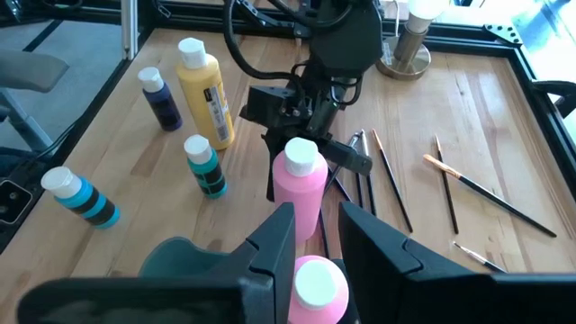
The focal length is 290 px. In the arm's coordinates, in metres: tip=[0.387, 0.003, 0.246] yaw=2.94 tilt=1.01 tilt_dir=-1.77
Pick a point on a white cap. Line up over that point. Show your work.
White cap: pixel (60, 181)
Where the gripper would land: (311, 278)
Gap right in the image ≈ -0.247 m
Gap up in the image ≈ 0.109 m
Image right, in the arm's axes = (cos(yaw), sin(yaw)) = (cos(2.94), sin(2.94)) = (-0.980, 0.200)
Image up, in the arm's axes = (-sin(yaw), cos(yaw)) = (-0.200, -0.980)
Move = gap right × image right + gap up × image up = -0.247 × (-0.980, 0.200) + 0.109 × (-0.200, -0.980) = (0.220, -0.156) m
Goal = tip + move = (0.387, 0.003) + (0.220, -0.156) = (0.607, -0.153) m
Distance to move = √(0.220² + (-0.156)²) = 0.270 m
Lined up to begin with (within 0.02 m)? 0.270 ≥ 0.02, so no
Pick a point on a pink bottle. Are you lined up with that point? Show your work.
Pink bottle: pixel (301, 166)
Where the gripper would land: (311, 278)
Gap right in the image ≈ -0.005 m
Gap up in the image ≈ 0.092 m
Image right, in the arm's axes = (cos(yaw), sin(yaw)) = (cos(2.94), sin(2.94)) = (-0.980, 0.200)
Image up, in the arm's axes = (-sin(yaw), cos(yaw)) = (-0.200, -0.980)
Move = gap right × image right + gap up × image up = -0.005 × (-0.980, 0.200) + 0.092 × (-0.200, -0.980) = (-0.013, -0.091) m
Goal = tip + move = (0.387, 0.003) + (-0.013, -0.091) = (0.374, -0.088) m
Distance to move = √((-0.013)² + (-0.091)²) = 0.092 m
Lined up (within 0.02 m)? 0.092 ≥ 0.02, so no
